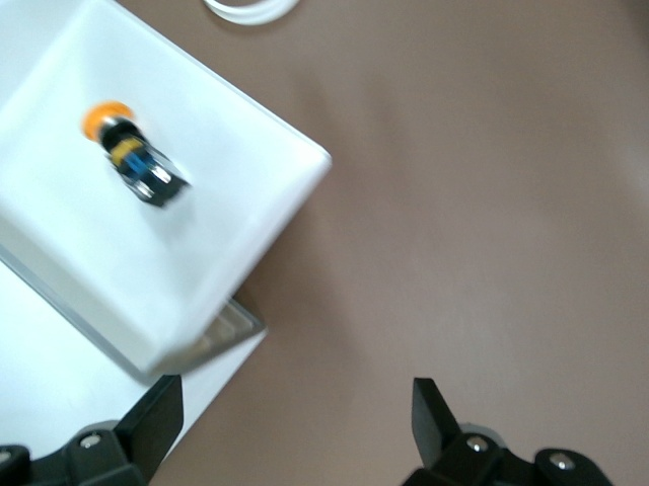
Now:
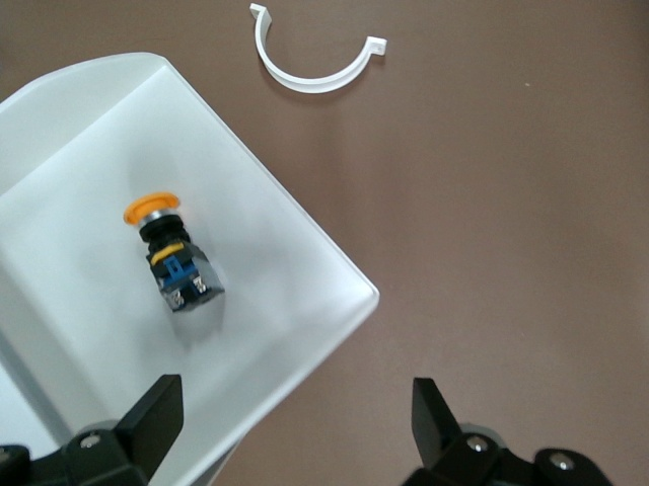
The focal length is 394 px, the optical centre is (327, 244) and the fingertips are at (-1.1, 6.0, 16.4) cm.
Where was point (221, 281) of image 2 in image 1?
[185, 176]
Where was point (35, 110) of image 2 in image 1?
out of view
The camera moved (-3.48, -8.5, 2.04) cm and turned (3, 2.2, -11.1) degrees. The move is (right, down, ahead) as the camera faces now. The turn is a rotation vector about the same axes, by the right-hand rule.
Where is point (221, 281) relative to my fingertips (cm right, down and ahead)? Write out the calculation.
Same point in image 1: (185, 176)
Lens distortion: small
With the camera's turn undone = (185, 176) rotated by (-3, -2.2, 11.1) degrees = (183, 169)
Shift in y = 169 - 281 = -112 px
Pixels from centre = 169 - 244 = -75 px
Depth = (focal length × move down - pixels from centre × move ahead) / shift = (394 × (-8.5) - (-75) × 2.04) / (-112) = (-3349 - (-153)) / (-112) = -3196 / (-112) = 28.5 cm
Right of the camera = (x - centre x) × depth / focal length = (221 - 327) × 28.5 / 394 = -7.7 cm
Down from the camera = (y - centre y) × depth / focal length = (281 - 244) × 28.5 / 394 = 2.7 cm
From the fingertips = (right, down, depth) - fingertips = (-7.7, 2.7, 28.5) - (-1.1, 6.0, 16.4) = (-6.6, -3.3, 12.1) cm
Between the fingers? no
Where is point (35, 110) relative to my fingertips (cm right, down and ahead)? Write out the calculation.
Same point in image 1: out of view, so can't triangulate
Depth by eye ≈ 26.7 cm
Right of the camera ≈ -20.0 cm
Down from the camera ≈ -9.2 cm
From the fingertips = (right, down, depth) - fingertips = (-20.0, -9.2, 26.7) - (-1.1, 6.0, 16.4) = (-18.9, -15.2, 10.3) cm
Between the fingers? no
